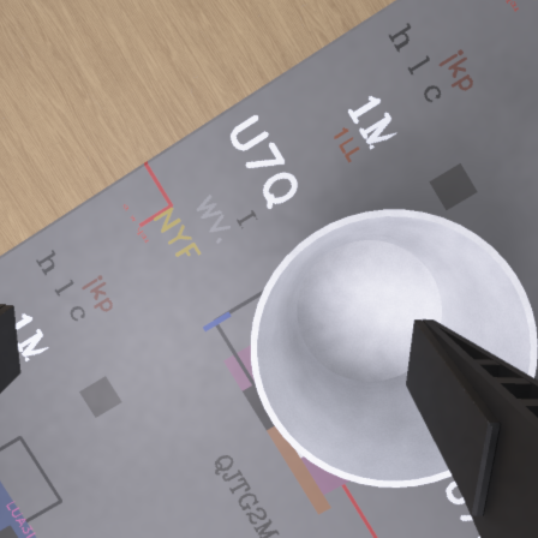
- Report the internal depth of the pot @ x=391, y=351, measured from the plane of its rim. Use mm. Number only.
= 71
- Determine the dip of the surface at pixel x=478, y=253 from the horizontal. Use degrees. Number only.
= 80
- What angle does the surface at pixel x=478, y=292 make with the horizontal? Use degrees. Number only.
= 80
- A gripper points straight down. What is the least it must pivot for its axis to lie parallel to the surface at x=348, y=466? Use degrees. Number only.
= 9
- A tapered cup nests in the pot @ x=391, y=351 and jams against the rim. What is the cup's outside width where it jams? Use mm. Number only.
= 99
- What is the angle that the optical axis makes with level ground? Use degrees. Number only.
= 82
